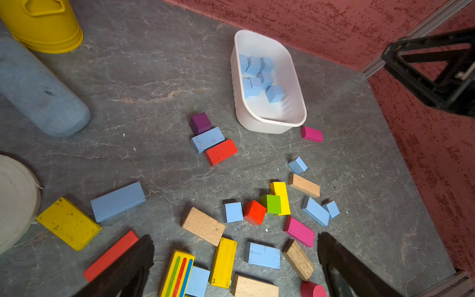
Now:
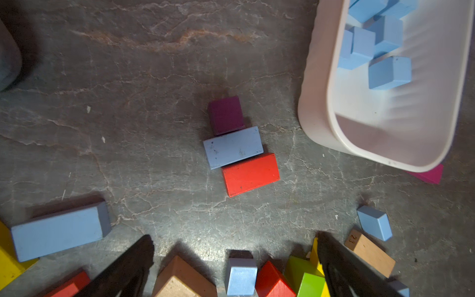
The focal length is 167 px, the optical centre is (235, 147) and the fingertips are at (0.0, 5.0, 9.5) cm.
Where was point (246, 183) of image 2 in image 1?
[220, 155]
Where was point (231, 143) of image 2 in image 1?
[207, 136]
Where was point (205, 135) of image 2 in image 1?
[191, 138]
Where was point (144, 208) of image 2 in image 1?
[164, 183]
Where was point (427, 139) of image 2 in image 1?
[299, 114]
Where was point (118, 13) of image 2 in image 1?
[134, 89]
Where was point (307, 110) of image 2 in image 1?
[238, 110]
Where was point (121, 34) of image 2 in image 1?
[137, 97]
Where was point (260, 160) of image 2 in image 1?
[224, 143]
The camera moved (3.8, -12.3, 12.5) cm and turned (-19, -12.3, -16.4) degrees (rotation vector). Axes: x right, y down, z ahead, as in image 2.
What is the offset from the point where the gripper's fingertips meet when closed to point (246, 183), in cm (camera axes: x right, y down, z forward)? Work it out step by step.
Same point in image 1: (220, 155)
Lens distortion: small
With the camera's turn undone = (220, 155) rotated by (19, 12.3, 16.4) degrees = (262, 99)
Disparity in y = 99 - 183 = -84 px
Pixels from centre = 99 - 147 = -48 px
Depth = (focal length · move down - pixels from centre · move ahead) / disparity = (167 · (-12.3) - (-48) · 12.5) / (-84) = (-2054.1 - (-600)) / (-84) = -1454.1 / (-84) = 17.3 cm
Right of the camera ≈ 1.1 cm
Down from the camera ≈ 3.5 cm
Offset = (right, down, depth) - fingertips = (1.1, 3.5, 17.3) - (0.0, 5.0, 9.5) = (1.1, -1.5, 7.8) cm
Between the fingers? no
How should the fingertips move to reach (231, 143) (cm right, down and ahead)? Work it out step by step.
Same point in image 1: (207, 136)
Lens distortion: small
With the camera's turn undone = (207, 136) rotated by (19, 12.3, 16.4) degrees = (255, 75)
Disparity in y = 75 - 143 = -68 px
Pixels from centre = 75 - 147 = -72 px
Depth = (focal length · move down - pixels from centre · move ahead) / disparity = (167 · (-12.3) - (-72) · 12.5) / (-68) = (-2054.1 - (-900)) / (-68) = -1154.1 / (-68) = 17.0 cm
Right of the camera = (x - centre x) · depth / focal length = (231 - 235) · 17.0 / 167 = -0.4 cm
Down from the camera = (y - centre y) · depth / focal length = (143 - 147) · 17.0 / 167 = -0.4 cm
Offset = (right, down, depth) - fingertips = (-0.4, -0.4, 17.0) - (0.0, 5.0, 9.5) = (-0.4, -5.4, 7.5) cm
Between the fingers? no
